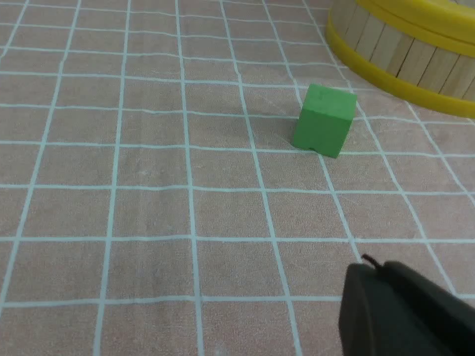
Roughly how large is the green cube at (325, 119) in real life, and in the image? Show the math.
Real span ≈ 4.6 cm
Edges: (316, 151), (334, 89)
Span in pixels = √((334 − 316)² + (151 − 89)²) = 65 px
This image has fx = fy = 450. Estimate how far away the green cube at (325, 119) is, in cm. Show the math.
Distance from the camera = focal length × real span ÷ span in pixels = 450 × 4.6 ÷ 65 = 31.8 cm
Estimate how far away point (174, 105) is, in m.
0.342
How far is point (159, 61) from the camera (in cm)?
38.3
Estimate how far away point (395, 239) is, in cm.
27.4
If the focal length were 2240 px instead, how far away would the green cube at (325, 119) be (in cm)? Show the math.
Distance from the camera = focal length × real span ÷ span in pixels = 2240 × 4.6 ÷ 65 = 158.5 cm
